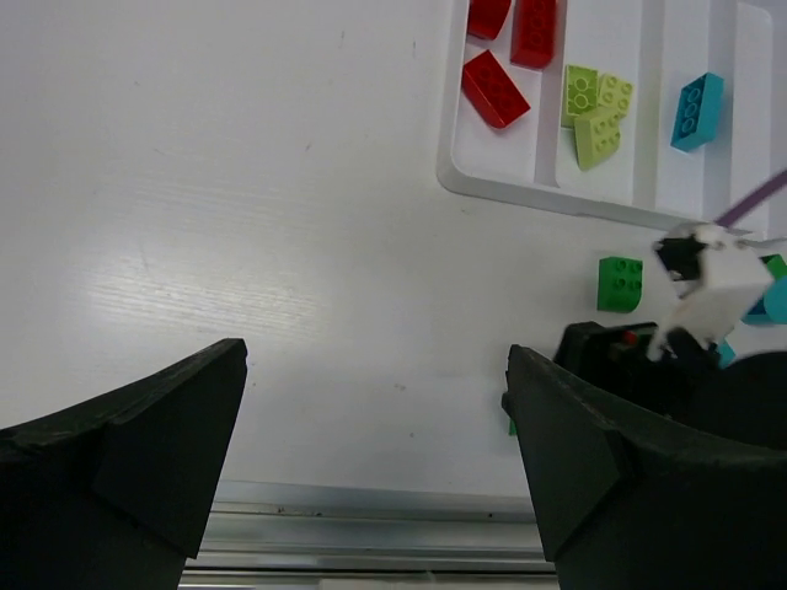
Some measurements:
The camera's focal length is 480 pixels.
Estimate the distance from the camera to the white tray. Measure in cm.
47.2
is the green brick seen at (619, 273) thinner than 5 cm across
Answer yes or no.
yes
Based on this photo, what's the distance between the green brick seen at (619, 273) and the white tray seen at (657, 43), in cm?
24.2
